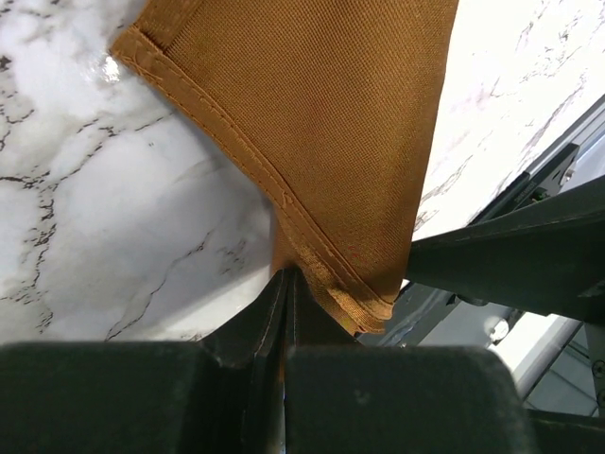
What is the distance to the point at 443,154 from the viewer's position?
0.212m

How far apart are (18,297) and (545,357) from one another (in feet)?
8.352

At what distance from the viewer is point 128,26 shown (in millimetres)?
81

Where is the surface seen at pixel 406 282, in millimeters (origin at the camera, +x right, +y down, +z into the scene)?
(76, 38, 279)

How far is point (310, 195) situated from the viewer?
11.6 centimetres

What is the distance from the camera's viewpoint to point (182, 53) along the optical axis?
3.43 inches

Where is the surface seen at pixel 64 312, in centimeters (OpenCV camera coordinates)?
(-7.0, 2.4, 10.7)

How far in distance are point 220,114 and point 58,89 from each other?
36mm

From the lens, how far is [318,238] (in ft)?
0.405

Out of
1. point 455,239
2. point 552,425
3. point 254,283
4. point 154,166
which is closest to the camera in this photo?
point 552,425

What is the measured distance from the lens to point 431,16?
0.298 feet

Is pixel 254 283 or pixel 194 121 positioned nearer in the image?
pixel 194 121

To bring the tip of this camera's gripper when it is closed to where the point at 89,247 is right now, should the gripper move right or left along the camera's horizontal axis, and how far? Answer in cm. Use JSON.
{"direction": "left", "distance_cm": 5.3}

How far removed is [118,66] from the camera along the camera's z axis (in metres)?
0.084

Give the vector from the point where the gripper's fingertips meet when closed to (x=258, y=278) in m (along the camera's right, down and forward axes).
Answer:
(-0.014, 0.001, 0.010)

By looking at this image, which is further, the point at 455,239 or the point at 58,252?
the point at 455,239

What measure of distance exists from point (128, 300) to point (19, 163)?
54 millimetres

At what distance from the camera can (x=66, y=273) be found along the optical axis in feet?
0.333

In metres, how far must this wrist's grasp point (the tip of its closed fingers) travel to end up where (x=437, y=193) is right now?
0.131

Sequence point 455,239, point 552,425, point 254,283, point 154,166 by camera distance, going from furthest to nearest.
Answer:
point 254,283 > point 455,239 > point 154,166 > point 552,425

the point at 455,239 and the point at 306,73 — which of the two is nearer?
the point at 306,73

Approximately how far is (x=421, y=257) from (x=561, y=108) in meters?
0.272

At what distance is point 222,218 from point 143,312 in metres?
0.042

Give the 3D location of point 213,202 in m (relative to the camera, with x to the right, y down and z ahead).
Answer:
(-0.030, -0.009, 0.122)

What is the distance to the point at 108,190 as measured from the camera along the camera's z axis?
0.319ft

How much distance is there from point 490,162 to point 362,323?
18.2 centimetres

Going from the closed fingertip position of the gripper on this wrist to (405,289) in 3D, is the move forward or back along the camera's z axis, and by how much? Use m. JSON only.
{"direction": "forward", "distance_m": 0.146}
